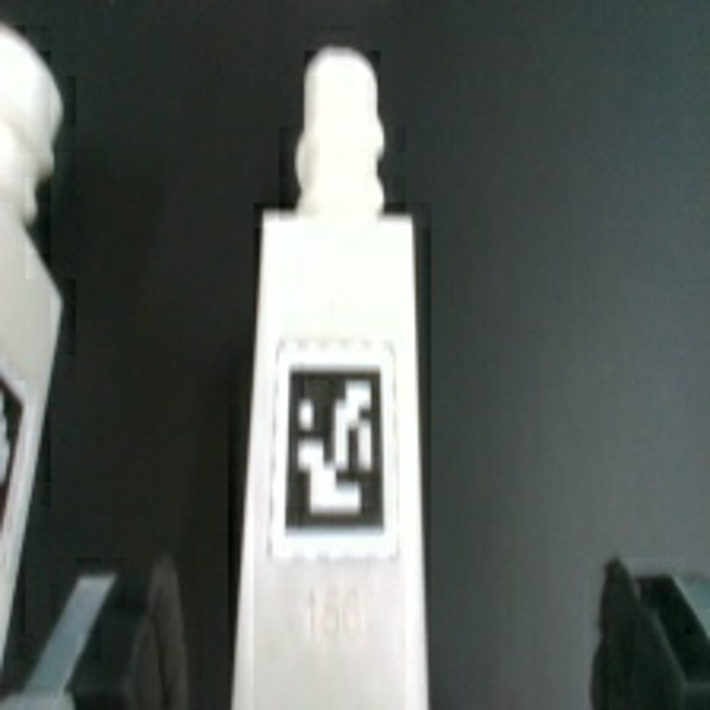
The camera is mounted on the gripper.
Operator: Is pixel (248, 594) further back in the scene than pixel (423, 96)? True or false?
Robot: False.
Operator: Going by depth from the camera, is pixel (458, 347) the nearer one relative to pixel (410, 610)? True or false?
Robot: False.
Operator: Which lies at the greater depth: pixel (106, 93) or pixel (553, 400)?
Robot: Pixel (106, 93).
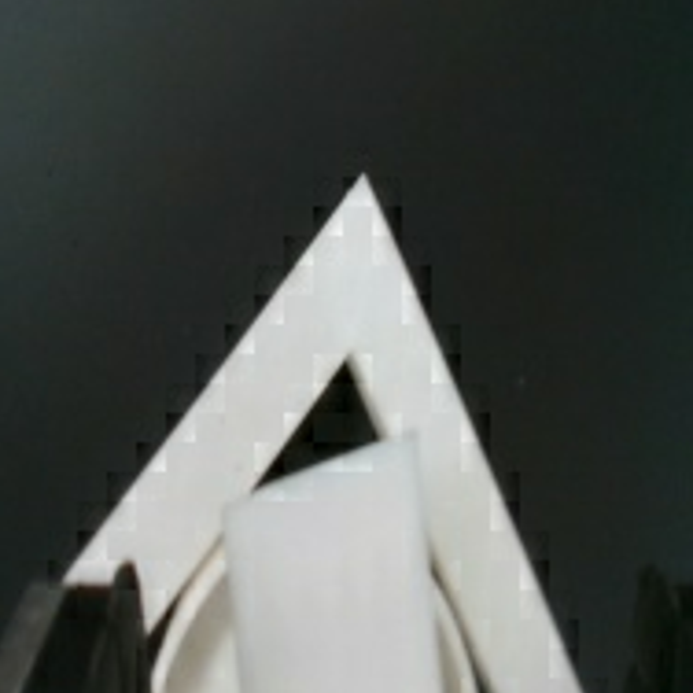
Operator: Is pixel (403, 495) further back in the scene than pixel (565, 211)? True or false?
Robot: False.
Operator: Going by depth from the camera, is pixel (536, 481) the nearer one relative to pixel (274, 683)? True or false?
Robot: False.
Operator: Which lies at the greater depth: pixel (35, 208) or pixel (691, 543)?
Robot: Pixel (691, 543).
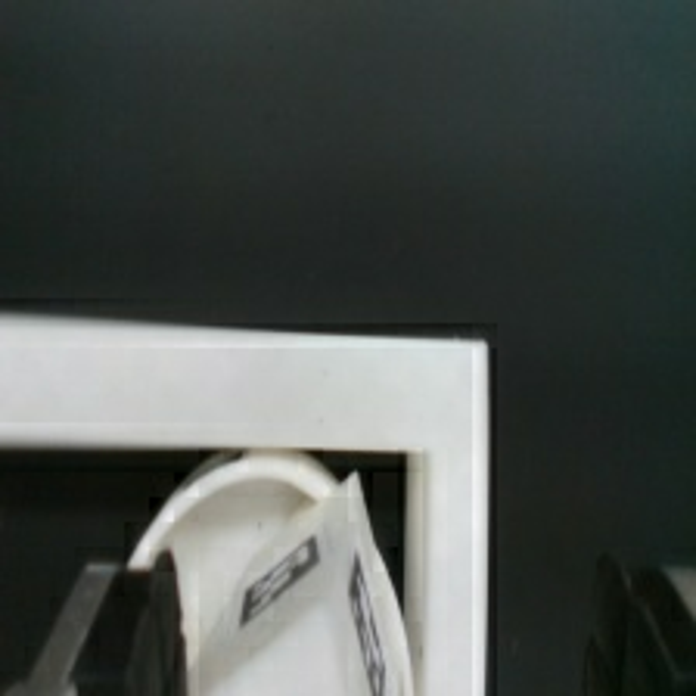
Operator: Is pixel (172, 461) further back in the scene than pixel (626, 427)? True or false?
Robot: False.
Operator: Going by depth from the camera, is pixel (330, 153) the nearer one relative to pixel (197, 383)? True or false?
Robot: False.
